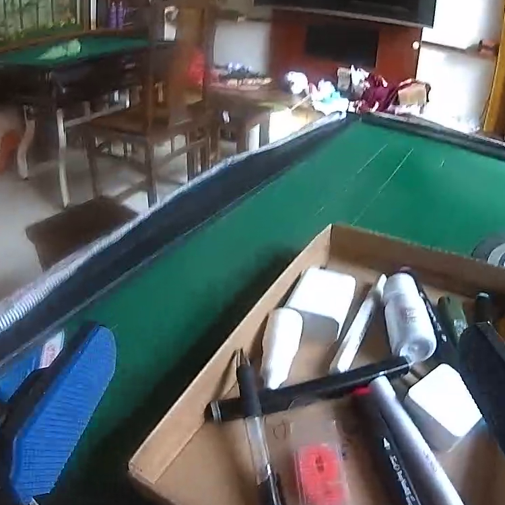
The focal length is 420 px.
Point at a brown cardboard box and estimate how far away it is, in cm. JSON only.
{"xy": [193, 463], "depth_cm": 21.1}
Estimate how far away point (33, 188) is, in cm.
199.8
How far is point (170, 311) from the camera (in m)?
0.333
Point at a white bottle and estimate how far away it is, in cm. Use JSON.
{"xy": [411, 332], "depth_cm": 28.0}
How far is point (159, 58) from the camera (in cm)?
140.8
